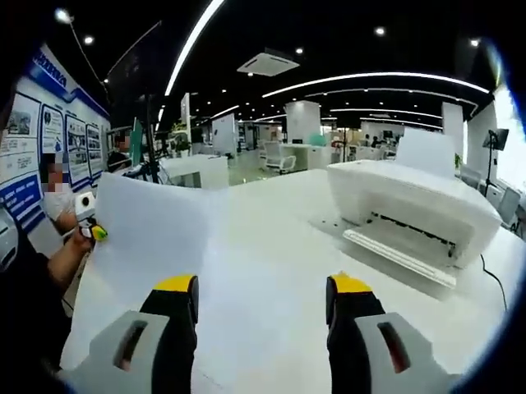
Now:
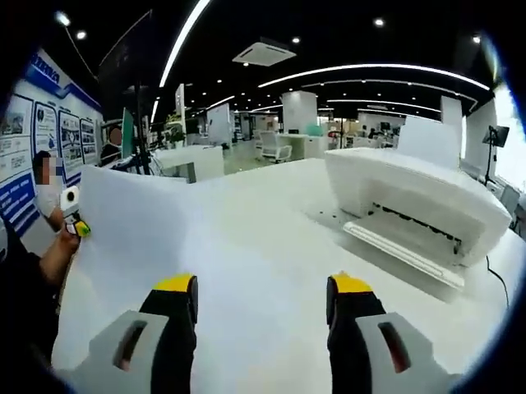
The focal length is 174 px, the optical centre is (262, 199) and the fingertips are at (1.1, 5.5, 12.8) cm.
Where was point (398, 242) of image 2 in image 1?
[394, 247]
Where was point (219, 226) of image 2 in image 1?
[230, 233]
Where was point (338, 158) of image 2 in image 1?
[340, 172]
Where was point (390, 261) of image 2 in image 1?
[387, 264]
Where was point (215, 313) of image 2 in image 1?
[218, 316]
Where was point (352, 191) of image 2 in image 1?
[352, 202]
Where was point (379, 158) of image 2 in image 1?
[379, 172]
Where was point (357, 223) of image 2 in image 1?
[356, 230]
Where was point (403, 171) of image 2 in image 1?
[401, 184]
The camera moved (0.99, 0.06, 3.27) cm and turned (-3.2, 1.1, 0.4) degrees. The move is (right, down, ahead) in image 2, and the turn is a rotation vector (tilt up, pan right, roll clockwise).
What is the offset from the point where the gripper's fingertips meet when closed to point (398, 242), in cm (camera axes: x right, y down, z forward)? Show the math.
Match in image 1: (394, 247)
Lens distortion: too large to triangulate
Depth by eye: about 24.1 cm
Right of the camera: about 25.2 cm
Down from the camera: about 7.9 cm
From the fingertips = (right, down, depth) - fingertips = (25.2, 7.9, 24.1) - (1.1, 5.5, 12.8) = (24.1, 2.4, 11.3) cm
If I closed now, would that point be between the fingertips? no
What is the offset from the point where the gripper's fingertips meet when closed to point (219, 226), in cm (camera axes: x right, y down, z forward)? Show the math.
Match in image 1: (230, 233)
Lens distortion: small
Without the rotation = (230, 233) rotated by (3.2, -1.1, -0.4) degrees = (227, 223)
Disparity in x = 227 - 219 = 8 px, too small to triangulate
Depth by eye: about 36.1 cm
Right of the camera: about -9.1 cm
Down from the camera: about 5.6 cm
From the fingertips = (right, down, depth) - fingertips = (-9.1, 5.6, 36.1) - (1.1, 5.5, 12.8) = (-10.2, 0.1, 23.3) cm
If I closed now, would that point be between the fingertips? no
